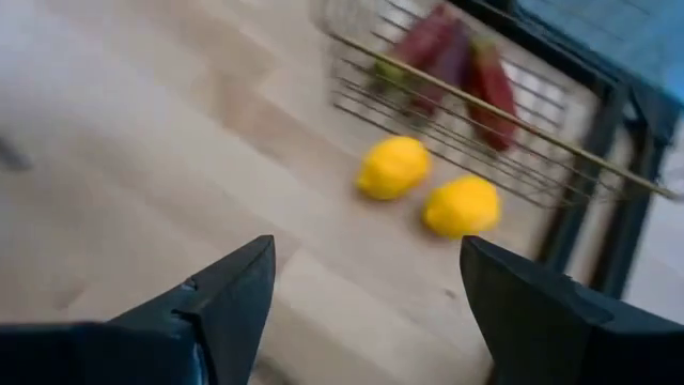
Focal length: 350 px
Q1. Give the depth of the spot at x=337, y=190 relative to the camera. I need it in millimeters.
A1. 307 millimeters

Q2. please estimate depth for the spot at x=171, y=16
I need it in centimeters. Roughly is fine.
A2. 34 centimeters

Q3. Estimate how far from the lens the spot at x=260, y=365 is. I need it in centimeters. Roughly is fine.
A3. 26 centimeters

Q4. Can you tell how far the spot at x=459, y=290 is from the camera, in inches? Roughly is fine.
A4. 12 inches

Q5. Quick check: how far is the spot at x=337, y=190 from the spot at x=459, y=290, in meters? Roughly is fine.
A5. 0.13 meters

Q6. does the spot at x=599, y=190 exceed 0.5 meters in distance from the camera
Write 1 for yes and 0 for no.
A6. 0

